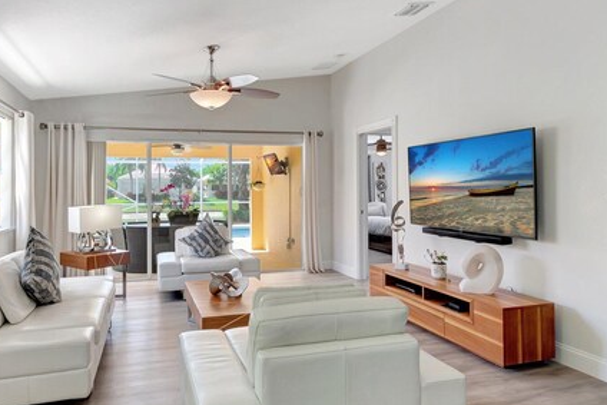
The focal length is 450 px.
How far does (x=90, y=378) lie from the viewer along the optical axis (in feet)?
8.77

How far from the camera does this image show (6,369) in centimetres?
239

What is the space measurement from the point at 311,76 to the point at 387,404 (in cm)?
587

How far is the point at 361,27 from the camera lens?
15.9 ft

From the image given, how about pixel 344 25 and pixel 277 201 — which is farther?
pixel 277 201

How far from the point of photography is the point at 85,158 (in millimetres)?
5879

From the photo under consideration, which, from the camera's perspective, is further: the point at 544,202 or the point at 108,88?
the point at 108,88

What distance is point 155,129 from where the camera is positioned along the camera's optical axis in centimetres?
629

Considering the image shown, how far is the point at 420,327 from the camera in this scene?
4.50 meters

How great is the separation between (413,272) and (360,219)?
1.88 m

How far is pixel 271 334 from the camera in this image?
188 cm

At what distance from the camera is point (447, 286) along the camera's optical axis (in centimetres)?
411

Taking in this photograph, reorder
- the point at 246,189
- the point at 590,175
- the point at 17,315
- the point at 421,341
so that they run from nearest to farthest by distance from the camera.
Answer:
1. the point at 17,315
2. the point at 590,175
3. the point at 421,341
4. the point at 246,189

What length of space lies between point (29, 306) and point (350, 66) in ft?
17.0

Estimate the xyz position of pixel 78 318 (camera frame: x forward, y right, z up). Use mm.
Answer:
(2956, -1539, -788)

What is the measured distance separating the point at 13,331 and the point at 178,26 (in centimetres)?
263

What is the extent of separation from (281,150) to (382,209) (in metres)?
3.47

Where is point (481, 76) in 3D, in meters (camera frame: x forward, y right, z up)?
(4.25, 1.61, 1.16)

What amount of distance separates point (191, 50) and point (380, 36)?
7.54 ft

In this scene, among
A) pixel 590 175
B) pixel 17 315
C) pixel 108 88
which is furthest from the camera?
pixel 108 88

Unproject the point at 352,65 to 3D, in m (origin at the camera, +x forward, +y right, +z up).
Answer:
(6.53, 0.70, 2.01)

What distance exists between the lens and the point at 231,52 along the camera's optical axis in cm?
482
